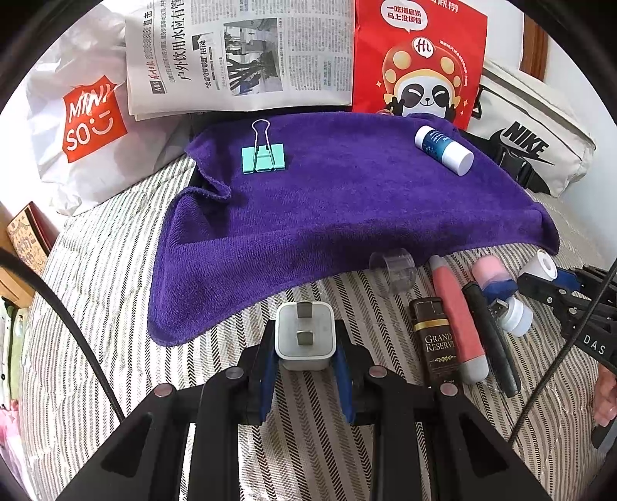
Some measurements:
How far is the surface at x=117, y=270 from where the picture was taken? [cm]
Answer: 15.4 centimetres.
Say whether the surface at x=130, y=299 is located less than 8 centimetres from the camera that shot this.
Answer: No.
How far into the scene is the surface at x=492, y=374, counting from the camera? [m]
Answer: 0.098 metres.
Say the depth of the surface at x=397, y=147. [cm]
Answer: 25.5 centimetres.
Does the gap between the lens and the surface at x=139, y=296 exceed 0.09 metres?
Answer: Yes.
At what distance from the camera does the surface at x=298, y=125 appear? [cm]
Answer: 24.2 centimetres.
